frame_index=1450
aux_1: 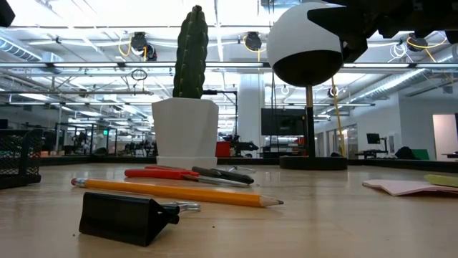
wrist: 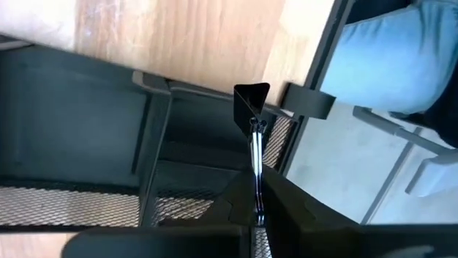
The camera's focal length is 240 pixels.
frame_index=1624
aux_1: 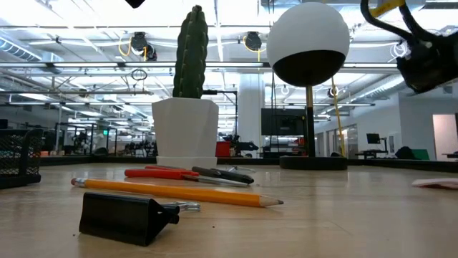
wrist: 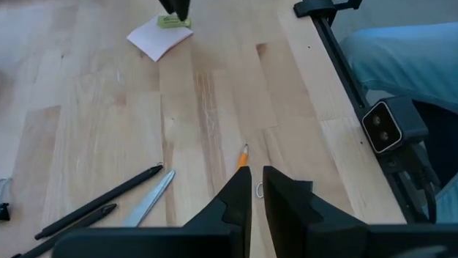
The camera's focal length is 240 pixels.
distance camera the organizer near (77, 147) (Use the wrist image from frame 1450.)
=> Around 0.165 metres
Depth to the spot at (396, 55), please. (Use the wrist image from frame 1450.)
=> Around 0.492 metres
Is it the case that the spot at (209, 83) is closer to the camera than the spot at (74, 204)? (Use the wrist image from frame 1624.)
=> No
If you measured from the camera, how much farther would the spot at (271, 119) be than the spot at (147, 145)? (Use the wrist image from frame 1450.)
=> Around 0.033 metres
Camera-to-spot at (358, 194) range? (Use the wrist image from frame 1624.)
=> Around 0.233 metres
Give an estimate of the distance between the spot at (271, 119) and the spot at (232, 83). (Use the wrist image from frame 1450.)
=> Around 0.049 metres
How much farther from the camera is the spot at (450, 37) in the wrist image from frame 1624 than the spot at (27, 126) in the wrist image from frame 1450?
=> 0.376 metres
